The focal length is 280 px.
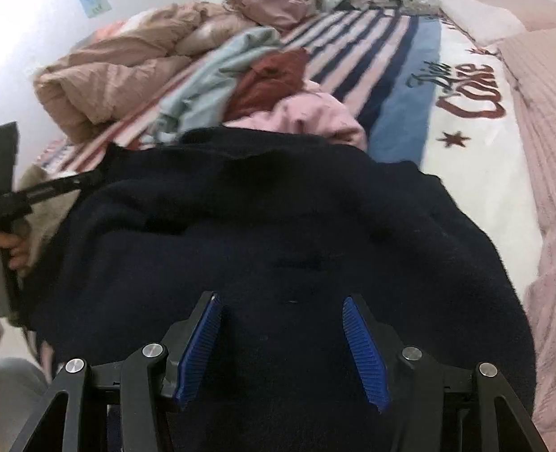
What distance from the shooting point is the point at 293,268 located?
0.156 meters

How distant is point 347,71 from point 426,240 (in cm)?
41.5

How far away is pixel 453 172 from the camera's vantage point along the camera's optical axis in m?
0.224

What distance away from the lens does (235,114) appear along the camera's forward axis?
272 mm

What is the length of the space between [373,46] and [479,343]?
0.632 m

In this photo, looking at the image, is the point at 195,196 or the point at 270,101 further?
the point at 270,101

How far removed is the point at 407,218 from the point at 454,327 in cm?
7.0

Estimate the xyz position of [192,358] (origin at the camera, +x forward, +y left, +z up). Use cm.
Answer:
(7.8, 2.7, -4.2)

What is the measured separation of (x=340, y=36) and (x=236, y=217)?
71.0cm

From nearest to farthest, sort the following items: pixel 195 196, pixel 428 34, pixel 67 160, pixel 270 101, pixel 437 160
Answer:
1. pixel 195 196
2. pixel 437 160
3. pixel 270 101
4. pixel 428 34
5. pixel 67 160

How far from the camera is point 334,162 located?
7.75 inches

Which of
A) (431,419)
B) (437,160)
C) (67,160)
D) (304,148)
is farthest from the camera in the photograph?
(67,160)

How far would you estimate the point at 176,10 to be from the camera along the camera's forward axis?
0.858m

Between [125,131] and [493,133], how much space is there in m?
0.707

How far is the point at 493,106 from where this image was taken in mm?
266

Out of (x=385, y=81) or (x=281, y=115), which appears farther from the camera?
(x=385, y=81)

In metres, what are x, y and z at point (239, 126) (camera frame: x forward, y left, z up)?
(0.259, 0.038, 0.098)

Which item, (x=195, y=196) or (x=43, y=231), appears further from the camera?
(x=43, y=231)

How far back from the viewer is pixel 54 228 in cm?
31.6

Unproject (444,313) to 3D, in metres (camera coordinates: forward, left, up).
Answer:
(0.125, -0.091, -0.048)

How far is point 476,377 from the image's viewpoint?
0.060 metres

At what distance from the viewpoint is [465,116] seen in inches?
10.55

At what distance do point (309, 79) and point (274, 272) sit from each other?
42.7cm
